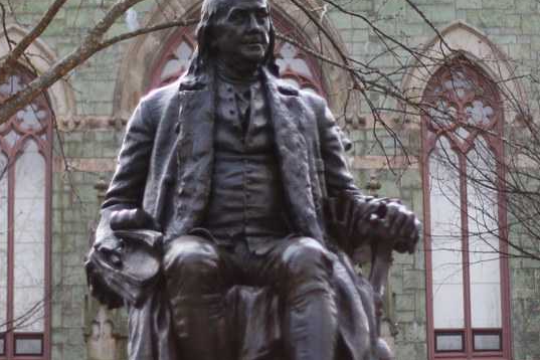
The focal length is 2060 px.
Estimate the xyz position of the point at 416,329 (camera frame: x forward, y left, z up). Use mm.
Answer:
(23309, -1662, -1690)

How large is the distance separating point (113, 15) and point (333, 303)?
7.27m

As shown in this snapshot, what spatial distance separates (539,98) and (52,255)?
19.3ft

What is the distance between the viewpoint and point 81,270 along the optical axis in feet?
75.2

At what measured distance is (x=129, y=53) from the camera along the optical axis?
23.6 m

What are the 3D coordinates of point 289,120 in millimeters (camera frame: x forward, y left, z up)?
(8525, -79, 248)

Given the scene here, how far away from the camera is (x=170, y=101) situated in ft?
28.5

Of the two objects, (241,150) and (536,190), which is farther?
(536,190)

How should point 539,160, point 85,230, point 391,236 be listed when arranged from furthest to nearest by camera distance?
point 85,230 → point 539,160 → point 391,236

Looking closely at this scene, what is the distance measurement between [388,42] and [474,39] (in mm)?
1013

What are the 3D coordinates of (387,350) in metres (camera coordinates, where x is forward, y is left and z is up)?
(8.28, -0.47, -0.69)

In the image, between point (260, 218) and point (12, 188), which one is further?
point (12, 188)

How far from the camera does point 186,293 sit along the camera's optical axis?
7946 millimetres

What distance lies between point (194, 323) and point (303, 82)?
16.1 m

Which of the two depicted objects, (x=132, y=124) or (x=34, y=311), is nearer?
(x=132, y=124)

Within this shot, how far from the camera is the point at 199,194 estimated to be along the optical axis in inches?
327

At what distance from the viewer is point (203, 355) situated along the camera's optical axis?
7928 mm

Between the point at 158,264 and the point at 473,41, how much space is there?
636 inches

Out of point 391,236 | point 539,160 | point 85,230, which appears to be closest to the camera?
point 391,236

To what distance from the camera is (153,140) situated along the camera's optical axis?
8713 mm

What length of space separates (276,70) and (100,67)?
14.9 meters

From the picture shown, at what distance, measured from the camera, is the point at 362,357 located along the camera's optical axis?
7.91 m

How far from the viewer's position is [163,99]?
8.75 m
